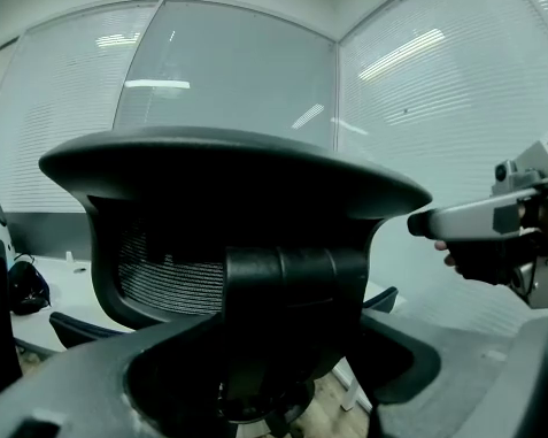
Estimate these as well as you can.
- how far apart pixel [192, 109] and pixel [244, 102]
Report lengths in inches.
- about 10.4 in
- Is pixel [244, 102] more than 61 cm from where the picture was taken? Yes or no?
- yes
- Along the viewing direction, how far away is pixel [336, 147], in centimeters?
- about 102.9 cm
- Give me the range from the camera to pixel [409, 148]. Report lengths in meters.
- about 0.585 m
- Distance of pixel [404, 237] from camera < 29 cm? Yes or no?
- no
